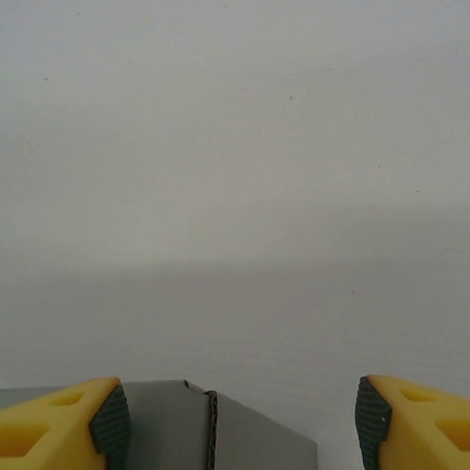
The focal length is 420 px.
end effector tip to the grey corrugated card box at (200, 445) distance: 0.015 m
